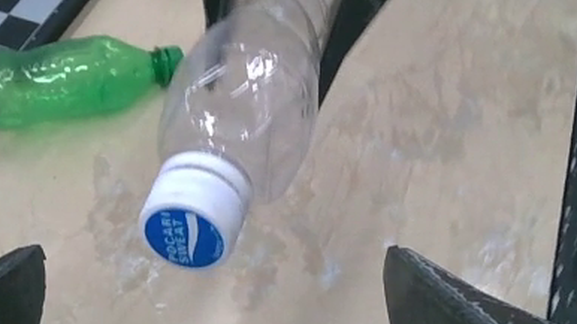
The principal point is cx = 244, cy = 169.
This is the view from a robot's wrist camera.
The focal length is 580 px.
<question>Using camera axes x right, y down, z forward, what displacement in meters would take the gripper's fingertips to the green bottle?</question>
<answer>(-0.110, -0.095, 0.292)</answer>
